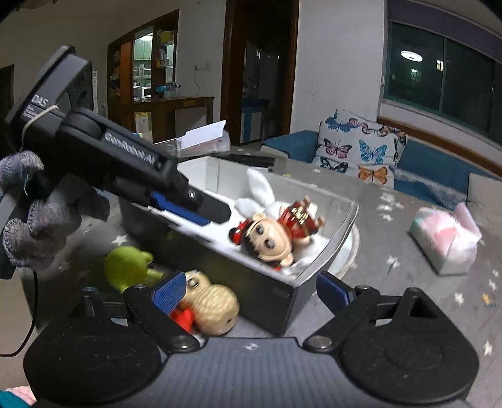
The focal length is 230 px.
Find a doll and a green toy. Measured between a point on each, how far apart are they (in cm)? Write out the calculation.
Doll: at (267, 238), depth ≈ 23.7 cm
Green toy: at (126, 265), depth ≈ 20.8 cm
Difference across the image ≈ 14.5 cm
Depth difference = 23.7 - 20.8 = 2.9 cm
Total distance = sqrt(difference across the image^2 + depth difference^2) = sqrt(14.5^2 + 2.9^2) = 14.8 cm
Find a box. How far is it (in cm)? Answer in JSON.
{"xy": [270, 298], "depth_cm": 17.9}
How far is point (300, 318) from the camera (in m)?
0.22
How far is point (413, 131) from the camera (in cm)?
167.7
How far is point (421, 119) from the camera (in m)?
1.70
